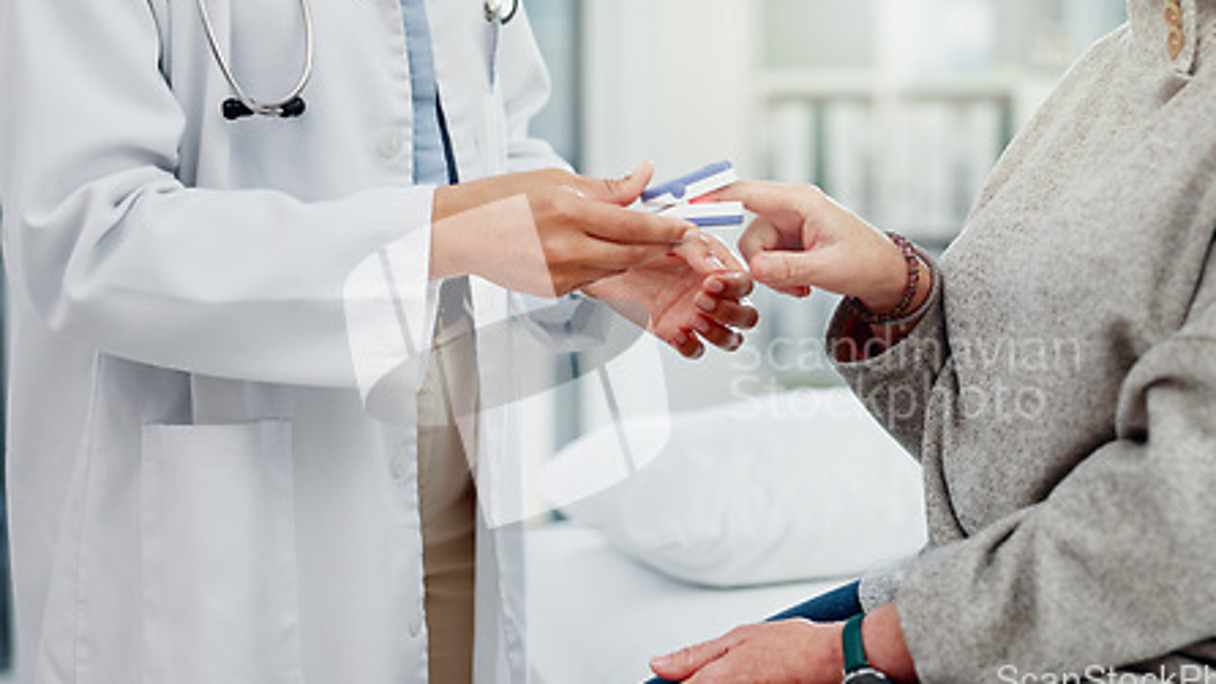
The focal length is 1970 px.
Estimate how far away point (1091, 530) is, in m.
1.153
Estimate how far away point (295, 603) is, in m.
1.343
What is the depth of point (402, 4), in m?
1.413
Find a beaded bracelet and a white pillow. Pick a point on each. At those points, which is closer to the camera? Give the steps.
Beaded bracelet: at (906, 301), depth ≈ 133.8 cm
White pillow: at (753, 491), depth ≈ 185.1 cm
Comparison: 133.8 < 185.1
Closer to the camera: beaded bracelet
